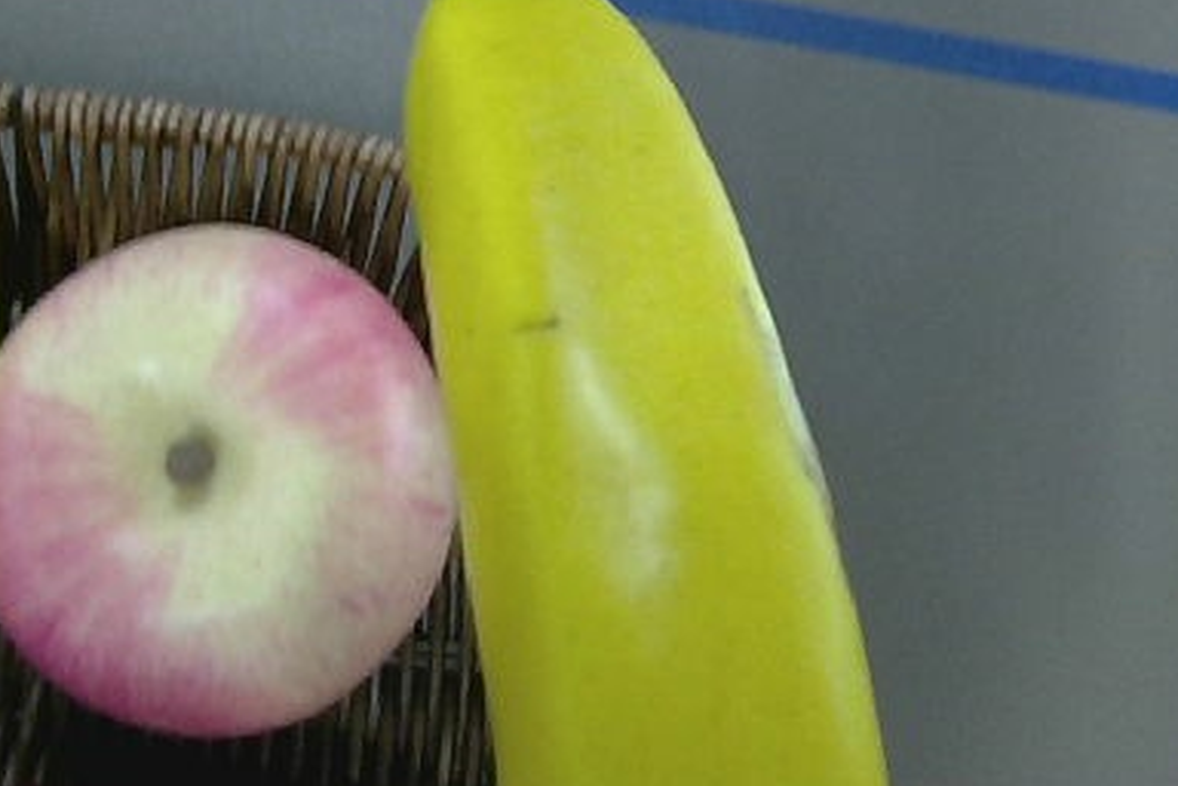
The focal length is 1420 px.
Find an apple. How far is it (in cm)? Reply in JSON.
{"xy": [216, 483], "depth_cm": 21.8}
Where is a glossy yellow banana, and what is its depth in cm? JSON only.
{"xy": [685, 729], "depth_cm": 13.3}
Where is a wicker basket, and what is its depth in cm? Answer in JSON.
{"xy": [59, 176], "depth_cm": 27.5}
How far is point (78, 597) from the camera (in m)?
0.21
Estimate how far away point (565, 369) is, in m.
0.15
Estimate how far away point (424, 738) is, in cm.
27.7
